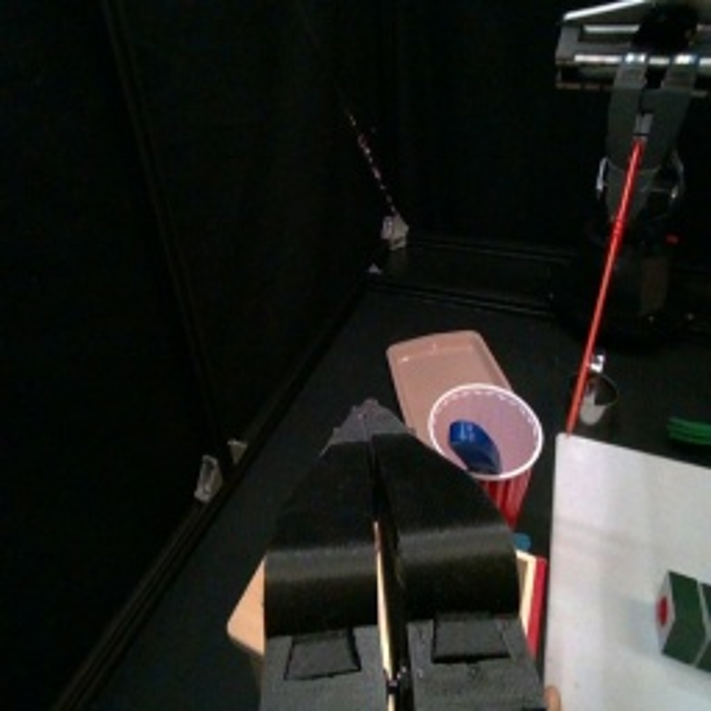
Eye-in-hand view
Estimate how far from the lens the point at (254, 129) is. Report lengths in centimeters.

Depth: 53 centimeters.

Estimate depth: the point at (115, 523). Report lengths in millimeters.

It's about 411 millimeters away.

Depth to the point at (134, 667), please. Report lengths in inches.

15 inches from the camera.

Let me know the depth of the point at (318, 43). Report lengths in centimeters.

Depth: 63 centimeters.

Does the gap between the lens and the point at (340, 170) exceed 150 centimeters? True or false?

false

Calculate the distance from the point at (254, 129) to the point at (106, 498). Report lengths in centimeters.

Approximately 36 centimeters.

